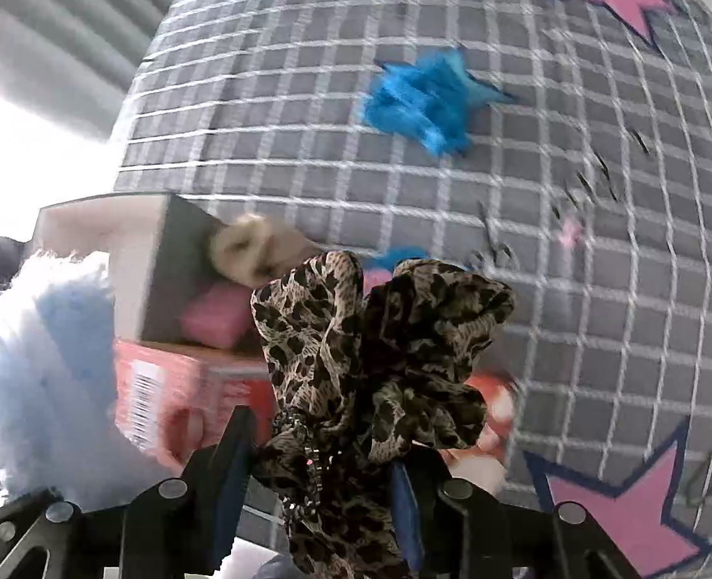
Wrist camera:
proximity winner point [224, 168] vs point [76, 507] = Point [76, 507]
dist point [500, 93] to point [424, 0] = 16 centimeters
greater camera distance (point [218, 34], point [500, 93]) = Point [218, 34]
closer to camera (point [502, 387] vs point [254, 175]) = Point [502, 387]
